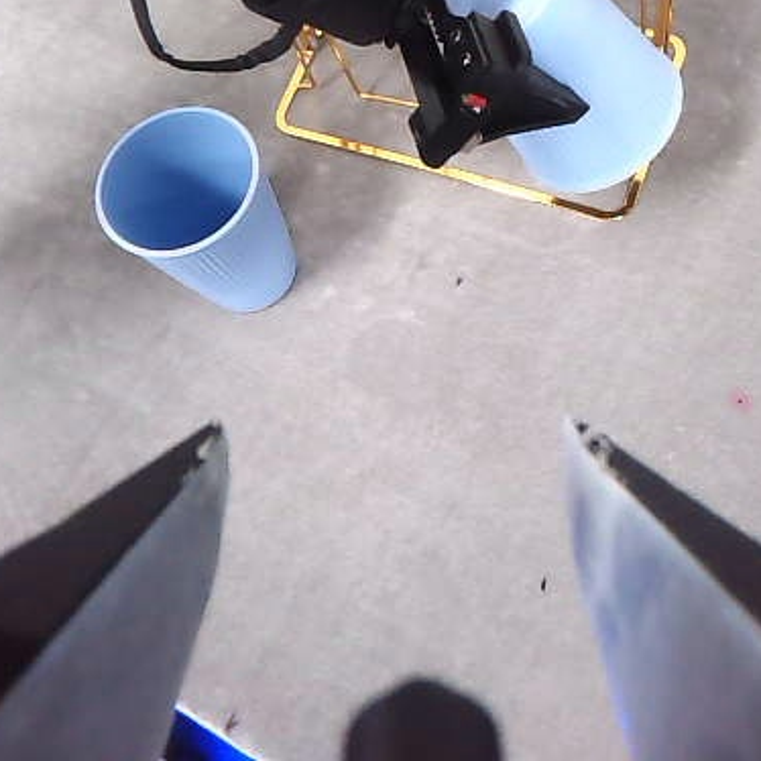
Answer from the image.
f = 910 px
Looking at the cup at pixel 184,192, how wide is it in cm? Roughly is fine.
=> Probably around 11cm.
